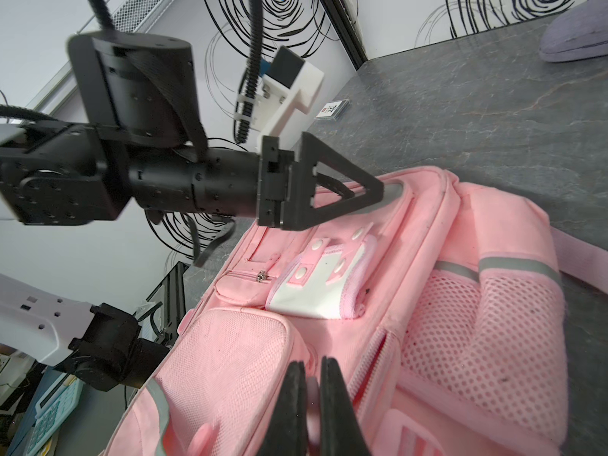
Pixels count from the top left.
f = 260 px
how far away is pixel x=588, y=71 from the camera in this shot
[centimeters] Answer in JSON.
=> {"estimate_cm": 25.9}
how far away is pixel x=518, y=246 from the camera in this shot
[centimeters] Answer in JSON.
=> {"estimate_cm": 14.7}
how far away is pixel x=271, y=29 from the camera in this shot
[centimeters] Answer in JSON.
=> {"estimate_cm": 61.8}
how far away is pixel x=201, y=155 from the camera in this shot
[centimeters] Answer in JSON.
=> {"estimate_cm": 20.3}
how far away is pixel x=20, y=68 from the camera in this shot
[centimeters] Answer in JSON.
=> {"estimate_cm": 47.3}
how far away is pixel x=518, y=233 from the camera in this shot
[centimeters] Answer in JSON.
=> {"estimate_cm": 15.3}
